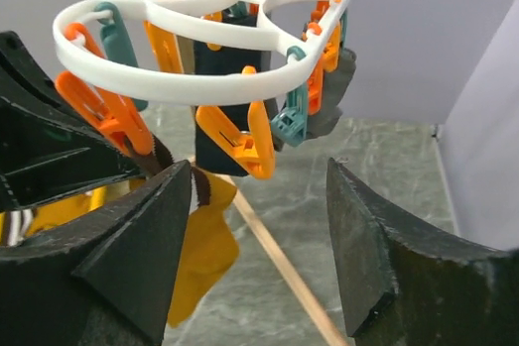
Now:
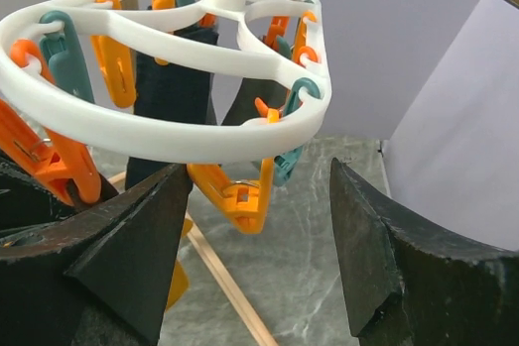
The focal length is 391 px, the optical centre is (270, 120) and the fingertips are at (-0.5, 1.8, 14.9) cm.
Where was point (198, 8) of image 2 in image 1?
out of view
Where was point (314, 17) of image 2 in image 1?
out of view
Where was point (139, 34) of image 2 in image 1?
[170, 18]
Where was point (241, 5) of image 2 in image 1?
out of view
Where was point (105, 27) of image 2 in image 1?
[144, 13]
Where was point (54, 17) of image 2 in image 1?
[104, 7]
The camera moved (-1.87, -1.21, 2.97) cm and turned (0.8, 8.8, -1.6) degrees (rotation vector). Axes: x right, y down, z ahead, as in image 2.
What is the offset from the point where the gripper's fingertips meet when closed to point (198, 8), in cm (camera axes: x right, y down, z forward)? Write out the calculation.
Same point in image 1: out of view, so can't triangulate
Estimated depth: about 21.8 cm
Right of the camera = (x - centre x) * depth / focal length = (198 - 270) * 21.8 / 391 = -4.0 cm
Down from the camera = (y - centre y) * depth / focal length = (8 - 120) * 21.8 / 391 = -6.2 cm
Offset = (right, down, depth) - fingertips = (-4.0, -6.2, 21.8) - (-0.5, 1.8, 14.9) = (-3.5, -8.0, 6.9) cm
Is that point where the fingertips would close? no
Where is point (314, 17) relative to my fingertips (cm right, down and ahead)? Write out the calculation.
Same point in image 1: out of view, so can't triangulate
Estimated depth: about 23.5 cm
Right of the camera = (x - centre x) * depth / focal length = (314 - 270) * 23.5 / 391 = 2.6 cm
Down from the camera = (y - centre y) * depth / focal length = (17 - 120) * 23.5 / 391 = -6.2 cm
Offset = (right, down, depth) - fingertips = (2.6, -6.2, 23.5) - (-0.5, 1.8, 14.9) = (3.1, -8.0, 8.6) cm
Is that point where the fingertips would close? no
